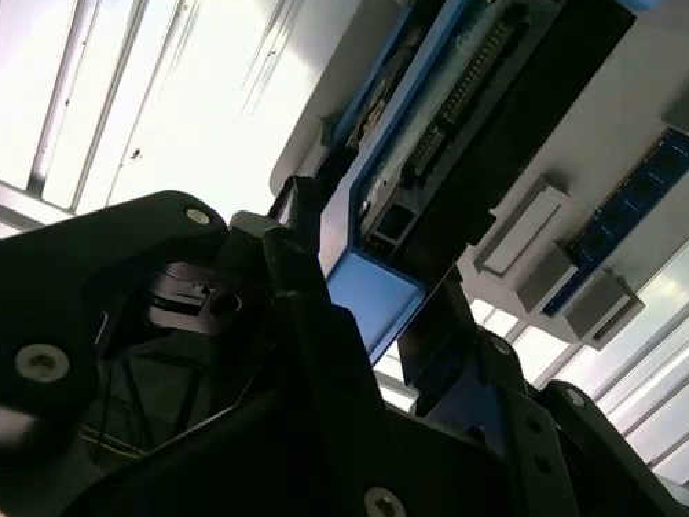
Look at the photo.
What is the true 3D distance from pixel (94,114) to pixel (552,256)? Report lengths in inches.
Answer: 9.6
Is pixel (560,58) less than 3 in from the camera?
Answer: No.
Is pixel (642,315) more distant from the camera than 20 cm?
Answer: Yes.
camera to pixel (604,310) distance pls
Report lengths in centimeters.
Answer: 29.0
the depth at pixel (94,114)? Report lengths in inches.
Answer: 10.4
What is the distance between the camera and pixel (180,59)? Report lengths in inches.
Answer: 10.0
